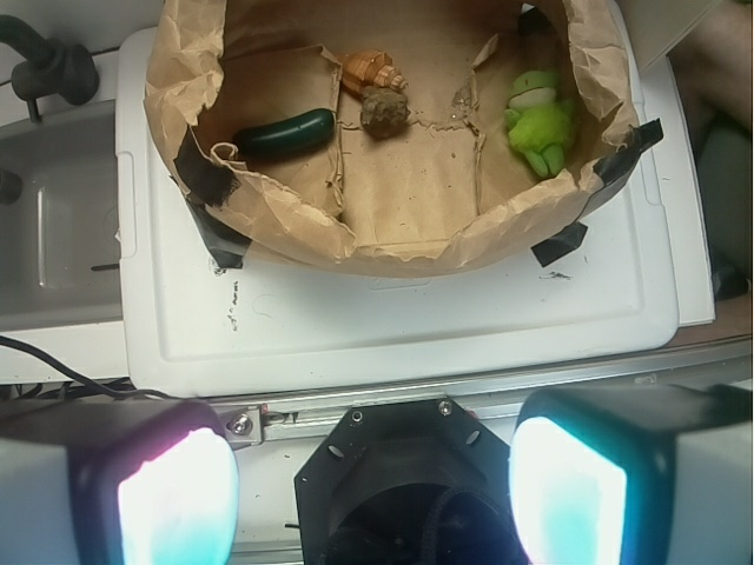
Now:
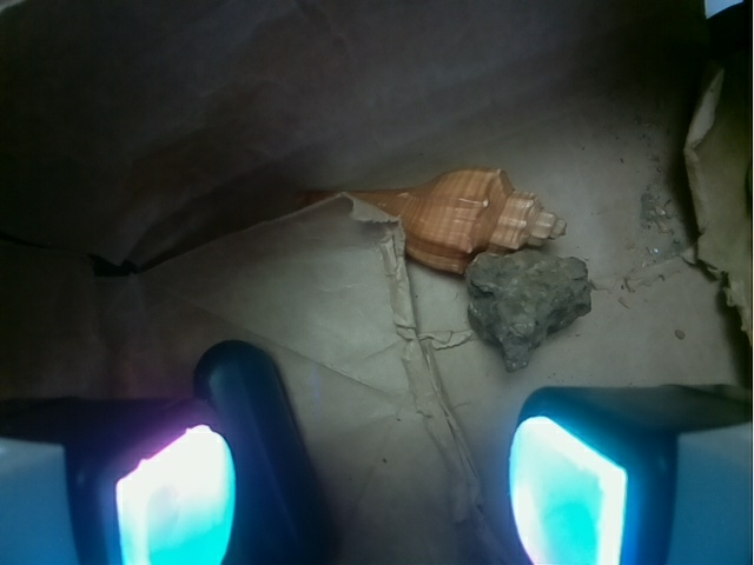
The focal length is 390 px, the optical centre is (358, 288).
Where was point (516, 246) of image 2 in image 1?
[383, 85]
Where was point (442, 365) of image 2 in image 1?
[343, 135]
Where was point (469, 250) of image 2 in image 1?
[362, 79]
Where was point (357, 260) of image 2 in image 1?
[320, 81]
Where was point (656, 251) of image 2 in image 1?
[454, 117]
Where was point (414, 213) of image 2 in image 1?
[347, 61]
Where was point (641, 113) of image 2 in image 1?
[470, 56]
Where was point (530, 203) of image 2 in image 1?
[392, 68]
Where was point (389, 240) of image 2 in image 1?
[335, 73]
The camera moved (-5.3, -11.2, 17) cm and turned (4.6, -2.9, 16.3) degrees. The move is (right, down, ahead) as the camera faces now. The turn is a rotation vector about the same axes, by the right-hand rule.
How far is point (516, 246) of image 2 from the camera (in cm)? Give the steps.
In image 1: (383, 85)
Lens distortion: small
Without the rotation = (383, 85) rotated by (-4.6, 2.9, -16.3) degrees = (350, 121)
Shift in x = 350 - 516 = -166 px
Pixels from centre = 350 - 358 = -8 px
Depth = (focal length · move right - pixels from centre · move ahead) / shift = (390 · (-5.3) - (-8) · 17) / (-166) = (-2067 - (-136)) / (-166) = -1931 / (-166) = 11.6 cm
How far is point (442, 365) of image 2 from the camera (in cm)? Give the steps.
In image 1: (343, 135)
Lens distortion: small
Without the rotation = (343, 135) rotated by (-4.6, 2.9, -16.3) degrees = (326, 177)
Shift in y = 177 - 365 = -188 px
Pixels from centre = 177 - 288 = -111 px
Depth = (focal length · move down - pixels from centre · move ahead) / shift = (390 · (-11.2) - (-111) · 17) / (-188) = (-4368 - (-1887)) / (-188) = -2481 / (-188) = 13.2 cm
